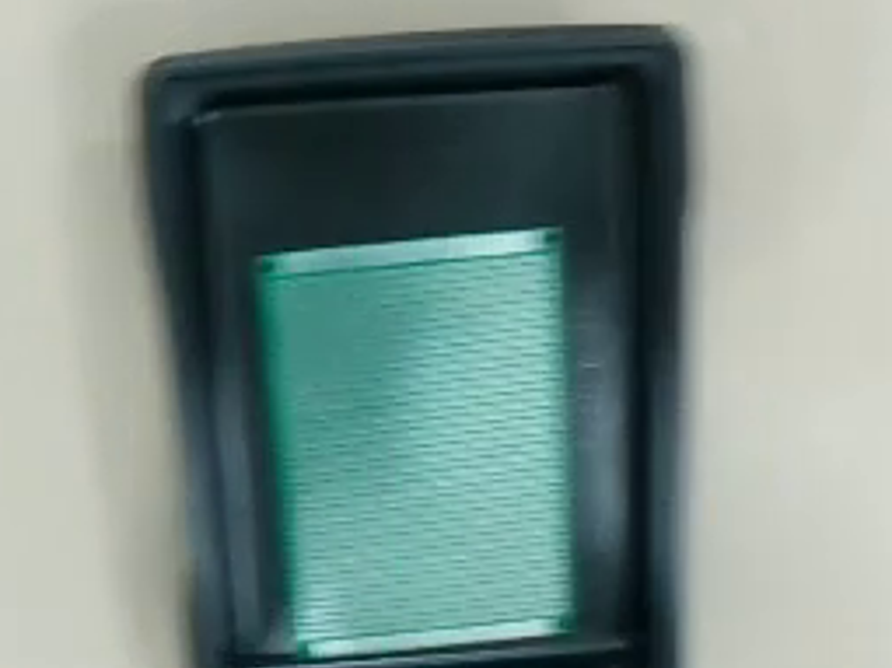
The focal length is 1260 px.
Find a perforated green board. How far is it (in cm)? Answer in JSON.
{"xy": [418, 354], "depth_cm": 34.3}
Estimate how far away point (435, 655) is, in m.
0.368
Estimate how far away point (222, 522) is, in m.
0.339
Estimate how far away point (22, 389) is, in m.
0.352
